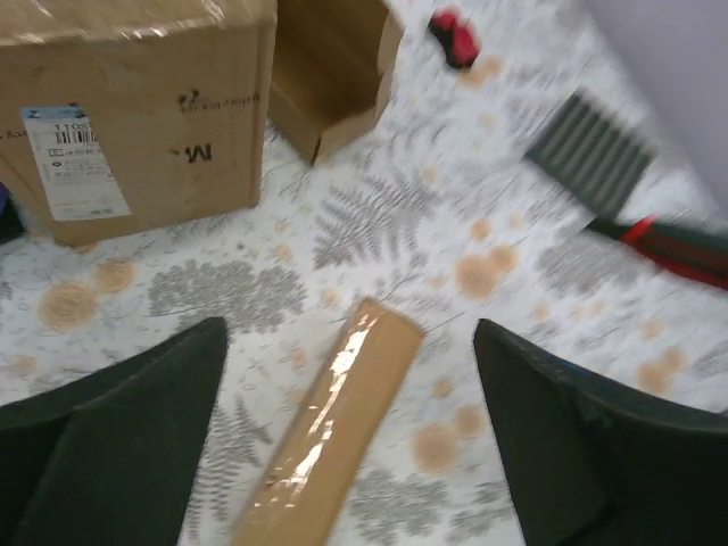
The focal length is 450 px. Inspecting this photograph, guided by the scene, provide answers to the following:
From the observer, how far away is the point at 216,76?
0.807ft

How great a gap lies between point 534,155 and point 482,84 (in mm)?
114

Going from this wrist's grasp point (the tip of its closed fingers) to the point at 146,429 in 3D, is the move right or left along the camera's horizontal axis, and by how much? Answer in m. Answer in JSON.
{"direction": "left", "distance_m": 0.042}

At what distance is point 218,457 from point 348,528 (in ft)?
0.383

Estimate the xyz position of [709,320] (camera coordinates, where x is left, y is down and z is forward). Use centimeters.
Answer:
(-41.2, 5.0, 51.3)

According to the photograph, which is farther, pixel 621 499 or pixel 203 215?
pixel 203 215

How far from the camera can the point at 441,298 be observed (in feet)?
1.433

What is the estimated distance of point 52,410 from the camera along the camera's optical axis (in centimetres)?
7.4

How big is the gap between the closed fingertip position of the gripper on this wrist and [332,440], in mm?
153

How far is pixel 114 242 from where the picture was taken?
378 mm

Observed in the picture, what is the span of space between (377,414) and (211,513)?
0.511ft

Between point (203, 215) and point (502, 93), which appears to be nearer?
point (203, 215)

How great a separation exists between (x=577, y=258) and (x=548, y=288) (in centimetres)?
5.7

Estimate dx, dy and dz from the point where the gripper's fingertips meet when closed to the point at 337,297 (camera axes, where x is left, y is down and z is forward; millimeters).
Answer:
(15, 1, 261)

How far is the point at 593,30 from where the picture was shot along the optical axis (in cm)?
63.6

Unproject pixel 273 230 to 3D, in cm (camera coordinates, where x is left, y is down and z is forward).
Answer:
(7.6, -4.4, 41.6)

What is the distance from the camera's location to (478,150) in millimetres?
508

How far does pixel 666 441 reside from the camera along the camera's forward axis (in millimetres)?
59

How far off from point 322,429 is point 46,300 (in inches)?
9.79

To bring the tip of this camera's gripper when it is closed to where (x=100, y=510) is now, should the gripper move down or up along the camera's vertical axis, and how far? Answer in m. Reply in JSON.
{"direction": "down", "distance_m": 0.022}

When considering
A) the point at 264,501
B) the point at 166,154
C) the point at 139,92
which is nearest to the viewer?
the point at 139,92

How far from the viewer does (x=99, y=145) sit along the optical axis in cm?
26.4

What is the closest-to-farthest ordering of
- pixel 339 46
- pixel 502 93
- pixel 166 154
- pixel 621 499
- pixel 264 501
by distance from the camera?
1. pixel 621 499
2. pixel 264 501
3. pixel 166 154
4. pixel 339 46
5. pixel 502 93

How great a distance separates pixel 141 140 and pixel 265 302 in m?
0.169

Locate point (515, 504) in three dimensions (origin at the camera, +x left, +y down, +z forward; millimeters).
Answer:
(-41, 58, 113)

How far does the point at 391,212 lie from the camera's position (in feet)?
1.491

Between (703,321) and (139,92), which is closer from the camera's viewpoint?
(139,92)
